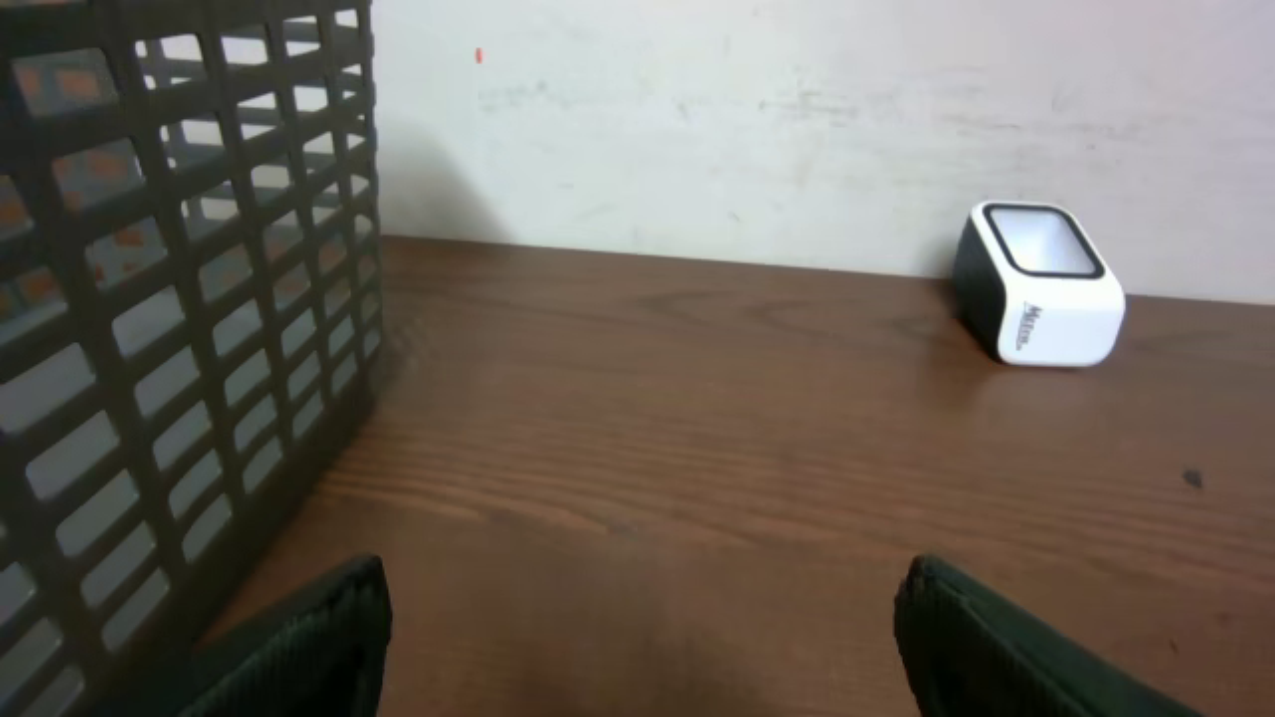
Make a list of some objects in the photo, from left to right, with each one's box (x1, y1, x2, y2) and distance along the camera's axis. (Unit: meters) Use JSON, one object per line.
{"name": "dark plastic lattice basket", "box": [0, 0, 381, 717], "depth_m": 0.210}
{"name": "white and black box", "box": [952, 201, 1126, 366], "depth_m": 0.457}

